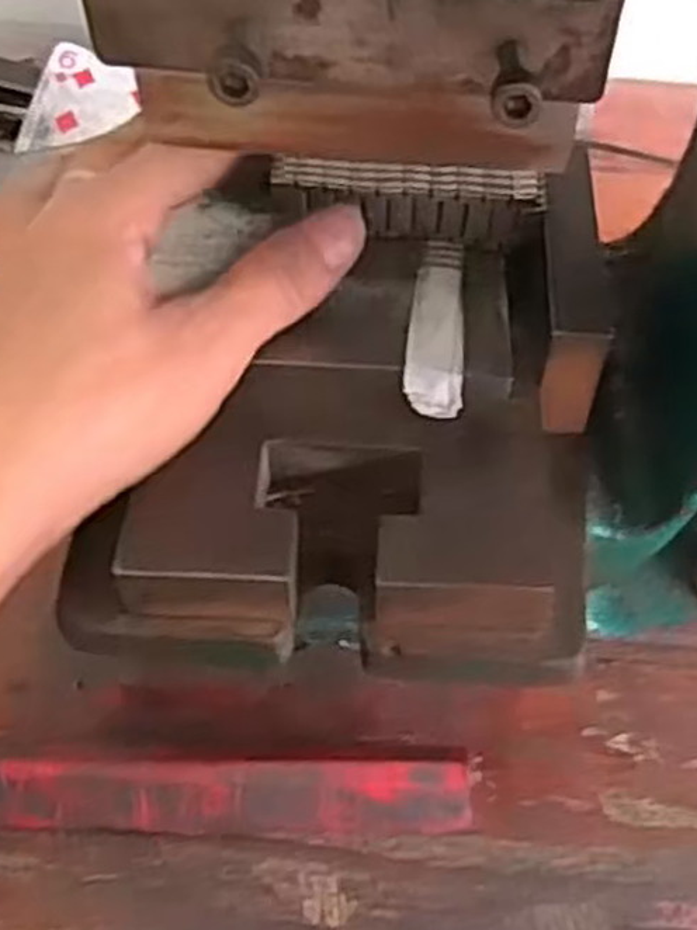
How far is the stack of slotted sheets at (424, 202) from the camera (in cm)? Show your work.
Opposite edges: (271, 190), (544, 207)
Physical size ≈ 7.6 cm
Size in pixels = sqrt((544 - 271)^2 + (207 - 190)^2) = 274 px
Focal length ≈ 1020 px
Distance from the camera = focal length * physical size / size in pixels = 1020 * 7.6 / 274 = 28.3 cm
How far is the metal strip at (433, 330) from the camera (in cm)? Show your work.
Opposite edges: (434, 240), (432, 419)
Physical size ≈ 4.9 cm
Size in pixels = sqrt((434 - 432)^2 + (419 - 240)^2) = 179 px
Distance from the camera = focal length * physical size / size in pixels = 1020 * 4.9 / 179 = 27.9 cm
